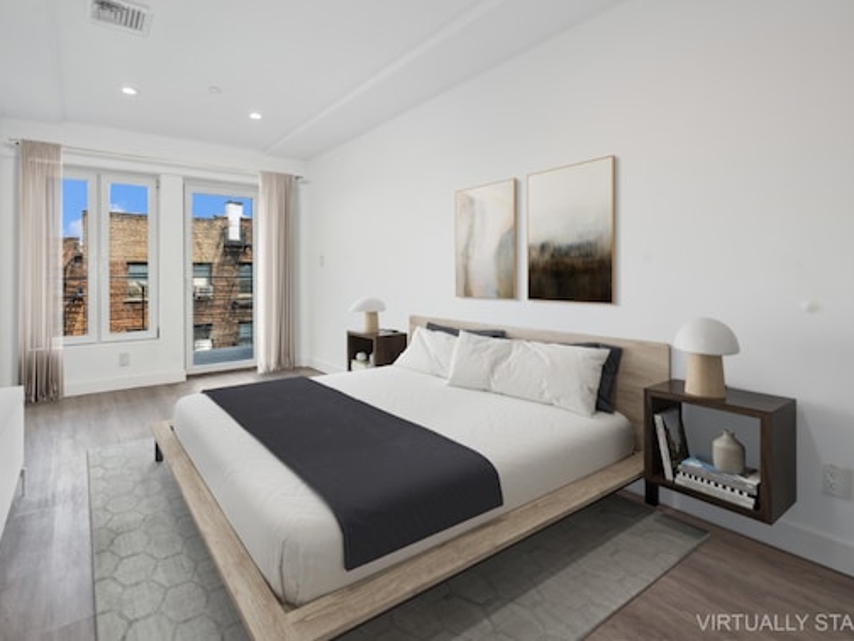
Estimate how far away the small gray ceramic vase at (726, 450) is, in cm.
199.8
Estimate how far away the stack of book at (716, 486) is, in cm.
198.1
